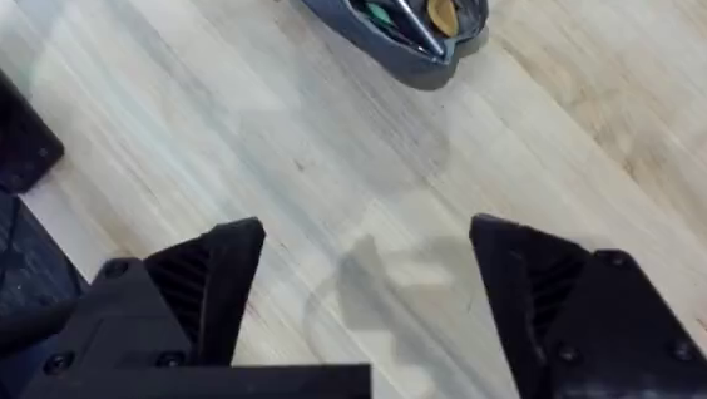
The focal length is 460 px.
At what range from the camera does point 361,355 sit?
0.426m

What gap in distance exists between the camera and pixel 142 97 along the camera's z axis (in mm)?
463

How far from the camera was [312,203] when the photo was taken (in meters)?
0.436

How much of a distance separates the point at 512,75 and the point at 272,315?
0.314 meters

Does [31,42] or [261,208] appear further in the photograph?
[31,42]

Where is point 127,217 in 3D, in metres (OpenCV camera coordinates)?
(-0.225, 0.018, 0.463)

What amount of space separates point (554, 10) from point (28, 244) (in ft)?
5.311

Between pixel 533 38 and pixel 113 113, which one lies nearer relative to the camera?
pixel 533 38

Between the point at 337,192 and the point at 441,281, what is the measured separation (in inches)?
4.97

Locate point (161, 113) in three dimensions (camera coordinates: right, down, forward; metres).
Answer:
(-0.191, -0.086, 0.460)

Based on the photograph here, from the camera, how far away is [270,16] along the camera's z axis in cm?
44.6

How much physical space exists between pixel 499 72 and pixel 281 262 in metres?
0.269

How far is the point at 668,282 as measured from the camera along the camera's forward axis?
38.8 centimetres

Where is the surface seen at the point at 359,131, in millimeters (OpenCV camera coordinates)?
(5, -64, 431)

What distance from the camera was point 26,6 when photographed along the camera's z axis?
48.4cm

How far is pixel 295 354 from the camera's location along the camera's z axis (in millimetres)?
436

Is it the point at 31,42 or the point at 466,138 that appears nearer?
the point at 466,138

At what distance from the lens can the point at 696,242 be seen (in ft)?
1.264

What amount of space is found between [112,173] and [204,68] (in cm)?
14.2

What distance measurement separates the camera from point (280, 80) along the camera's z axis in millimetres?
443

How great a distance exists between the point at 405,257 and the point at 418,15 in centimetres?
21.3
